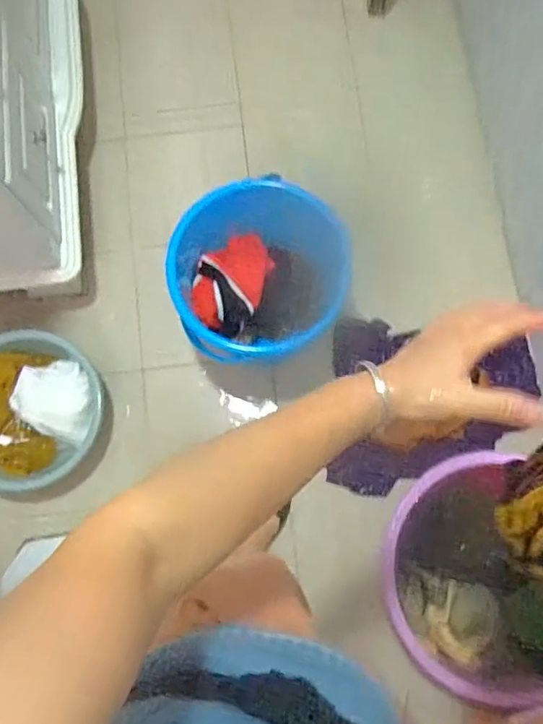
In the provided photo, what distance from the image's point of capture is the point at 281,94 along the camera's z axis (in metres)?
1.369

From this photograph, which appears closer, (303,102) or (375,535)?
(375,535)

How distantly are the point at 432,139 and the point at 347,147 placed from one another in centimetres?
20.4

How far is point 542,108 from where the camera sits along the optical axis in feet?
3.519

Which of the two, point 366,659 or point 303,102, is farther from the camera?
point 303,102

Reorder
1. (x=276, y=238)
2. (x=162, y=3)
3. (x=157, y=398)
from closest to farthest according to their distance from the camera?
(x=276, y=238) < (x=157, y=398) < (x=162, y=3)

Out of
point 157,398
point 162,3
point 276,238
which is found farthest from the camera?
point 162,3

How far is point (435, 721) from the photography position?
1006 mm

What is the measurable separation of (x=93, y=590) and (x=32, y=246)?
143.3 cm

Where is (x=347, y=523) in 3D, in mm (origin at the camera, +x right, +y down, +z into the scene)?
(154, 325, 1149)

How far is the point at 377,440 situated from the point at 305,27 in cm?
98.6

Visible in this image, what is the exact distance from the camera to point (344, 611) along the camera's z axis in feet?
3.720

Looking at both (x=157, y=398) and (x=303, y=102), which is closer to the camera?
(x=157, y=398)

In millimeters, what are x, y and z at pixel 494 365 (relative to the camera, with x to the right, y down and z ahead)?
(482, 9, 1232)

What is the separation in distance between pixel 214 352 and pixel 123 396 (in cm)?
32.0

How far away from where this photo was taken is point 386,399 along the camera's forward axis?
385mm

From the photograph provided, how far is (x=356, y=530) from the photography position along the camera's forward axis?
1.145m

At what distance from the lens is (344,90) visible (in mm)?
1389

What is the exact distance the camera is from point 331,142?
4.619 feet

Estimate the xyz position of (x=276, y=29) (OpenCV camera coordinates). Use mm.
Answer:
(13, -785, 1349)

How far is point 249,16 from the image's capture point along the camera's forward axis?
1357 mm

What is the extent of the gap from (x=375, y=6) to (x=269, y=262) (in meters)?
0.729

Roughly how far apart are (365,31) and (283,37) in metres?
0.198
